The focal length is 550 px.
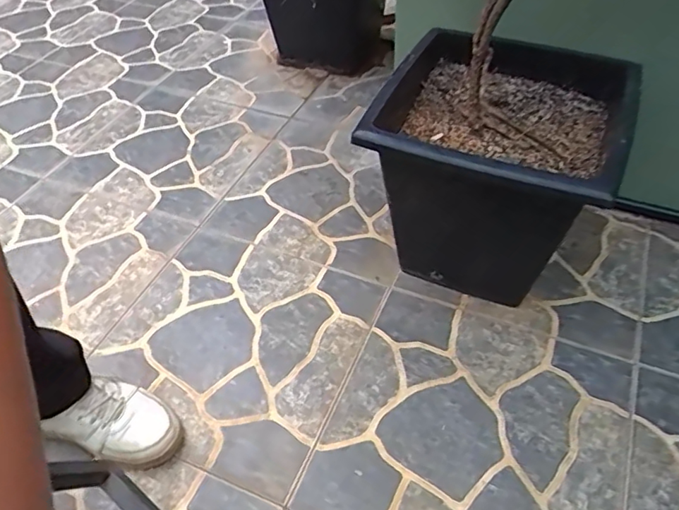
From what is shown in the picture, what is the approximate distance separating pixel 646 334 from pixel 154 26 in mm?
1535

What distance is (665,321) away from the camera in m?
0.89

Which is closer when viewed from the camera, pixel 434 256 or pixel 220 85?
pixel 434 256

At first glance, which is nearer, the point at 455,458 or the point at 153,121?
the point at 455,458

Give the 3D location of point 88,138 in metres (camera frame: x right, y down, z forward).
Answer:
(-0.594, -0.276, 1.296)

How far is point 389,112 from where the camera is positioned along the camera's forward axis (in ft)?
3.02

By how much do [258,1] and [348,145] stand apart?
756 mm

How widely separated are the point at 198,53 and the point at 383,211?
82.0 centimetres

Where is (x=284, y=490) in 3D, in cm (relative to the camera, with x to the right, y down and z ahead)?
(-7.4, 31.4, 73.1)

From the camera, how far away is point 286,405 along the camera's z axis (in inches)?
31.95

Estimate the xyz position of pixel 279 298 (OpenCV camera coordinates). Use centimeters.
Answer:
(-10.5, 7.5, 95.1)

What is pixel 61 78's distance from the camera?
147.9 centimetres

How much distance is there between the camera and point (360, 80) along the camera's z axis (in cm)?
143.2

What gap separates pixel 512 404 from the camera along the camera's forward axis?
31.57 inches

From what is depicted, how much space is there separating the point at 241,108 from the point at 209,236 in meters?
0.42

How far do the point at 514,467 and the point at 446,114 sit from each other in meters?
0.53

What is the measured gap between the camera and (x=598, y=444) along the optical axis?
0.75 m

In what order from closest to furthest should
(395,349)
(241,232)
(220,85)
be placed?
(395,349) → (241,232) → (220,85)

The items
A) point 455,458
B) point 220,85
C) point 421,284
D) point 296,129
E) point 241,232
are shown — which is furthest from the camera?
point 220,85

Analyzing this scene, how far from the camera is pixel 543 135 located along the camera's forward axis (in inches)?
32.21

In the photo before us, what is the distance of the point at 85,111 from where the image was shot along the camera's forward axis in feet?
4.40

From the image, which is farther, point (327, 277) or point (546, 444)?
point (327, 277)

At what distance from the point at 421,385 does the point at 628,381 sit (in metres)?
0.30
